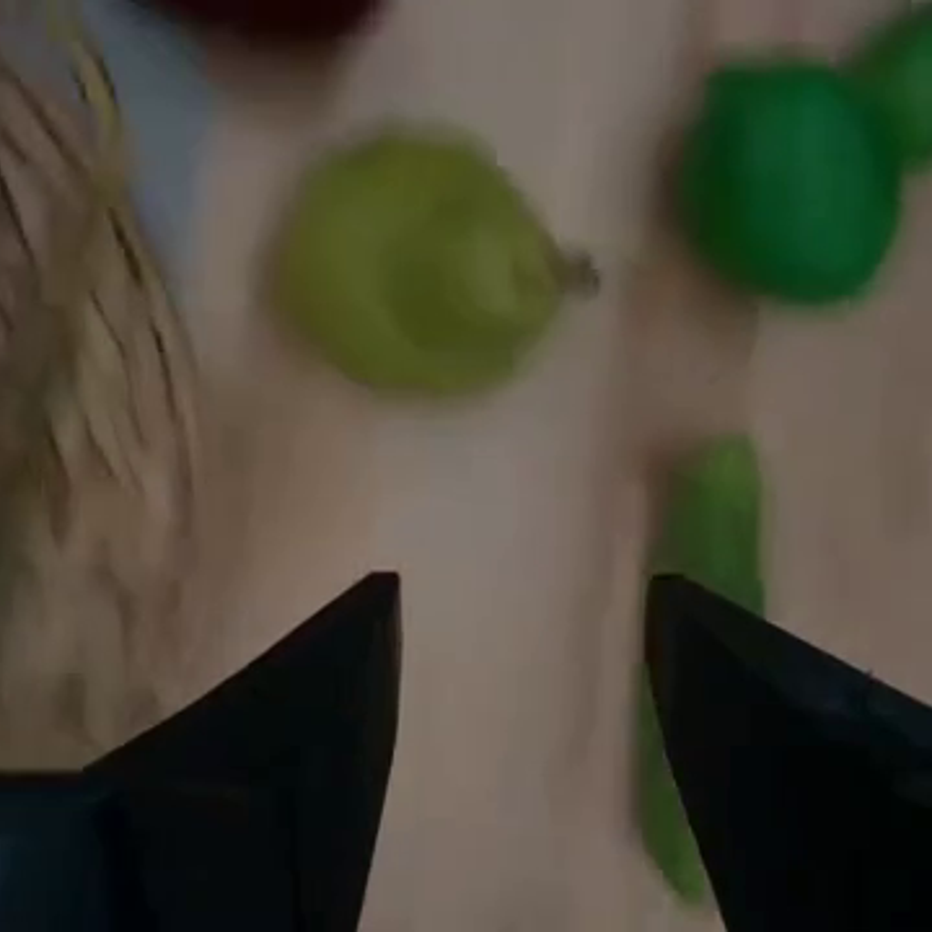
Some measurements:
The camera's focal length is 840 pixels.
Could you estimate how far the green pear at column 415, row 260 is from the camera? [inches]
8.1
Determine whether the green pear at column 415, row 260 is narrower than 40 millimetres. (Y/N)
N
